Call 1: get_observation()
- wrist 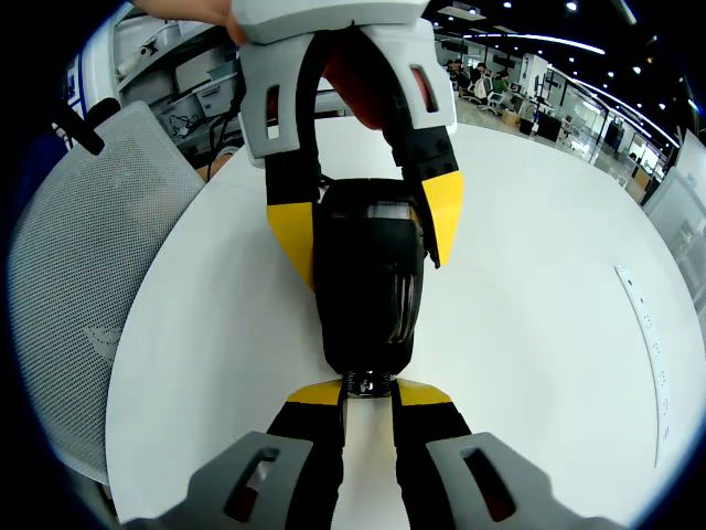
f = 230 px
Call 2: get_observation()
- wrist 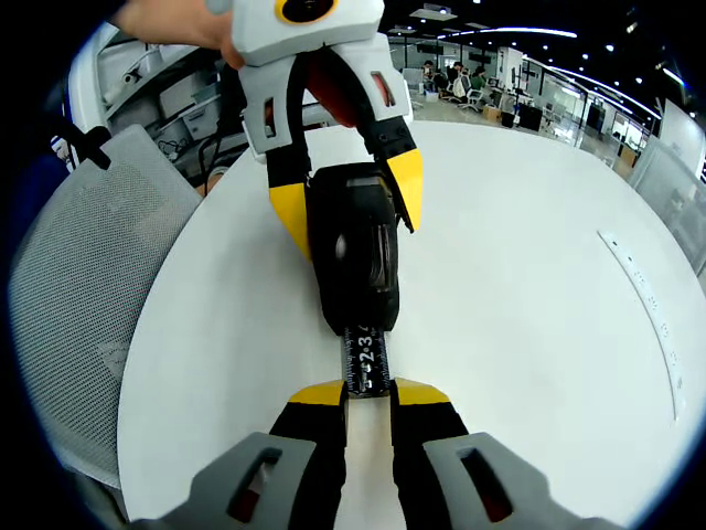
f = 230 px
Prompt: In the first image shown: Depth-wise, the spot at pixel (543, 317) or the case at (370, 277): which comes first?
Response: That's the case at (370, 277).

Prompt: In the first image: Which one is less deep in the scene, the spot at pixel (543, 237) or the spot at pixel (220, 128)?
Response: The spot at pixel (543, 237), it seems.

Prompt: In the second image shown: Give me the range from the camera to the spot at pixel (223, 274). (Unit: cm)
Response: Depth: 19.4 cm.

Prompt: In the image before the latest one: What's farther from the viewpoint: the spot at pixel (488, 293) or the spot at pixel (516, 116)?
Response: The spot at pixel (516, 116), it's more distant.

